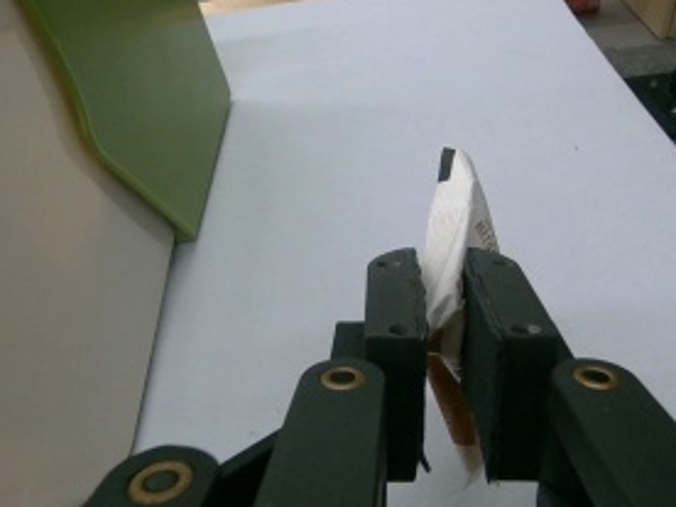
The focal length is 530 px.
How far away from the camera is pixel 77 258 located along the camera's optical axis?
15.2 centimetres

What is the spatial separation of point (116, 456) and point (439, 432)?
0.091 m

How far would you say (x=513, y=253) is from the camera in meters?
0.189

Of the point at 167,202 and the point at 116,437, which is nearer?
the point at 116,437

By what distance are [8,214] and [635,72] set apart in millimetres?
1716

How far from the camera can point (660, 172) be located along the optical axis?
203 mm

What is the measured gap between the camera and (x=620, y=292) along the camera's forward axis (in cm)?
16.7

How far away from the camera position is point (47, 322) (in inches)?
5.36

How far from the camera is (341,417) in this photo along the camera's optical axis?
0.207ft

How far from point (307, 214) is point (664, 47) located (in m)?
1.755

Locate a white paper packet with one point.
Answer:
[456,229]

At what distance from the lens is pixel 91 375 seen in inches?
5.94

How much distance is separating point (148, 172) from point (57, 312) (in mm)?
67

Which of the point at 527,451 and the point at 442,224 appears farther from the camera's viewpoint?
the point at 442,224

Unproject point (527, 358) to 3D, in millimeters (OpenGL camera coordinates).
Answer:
(27, -15, -73)

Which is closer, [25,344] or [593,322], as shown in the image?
[25,344]

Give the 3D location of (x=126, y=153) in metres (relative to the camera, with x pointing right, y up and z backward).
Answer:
(-0.067, 0.032, -0.179)

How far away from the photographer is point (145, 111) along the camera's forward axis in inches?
7.81
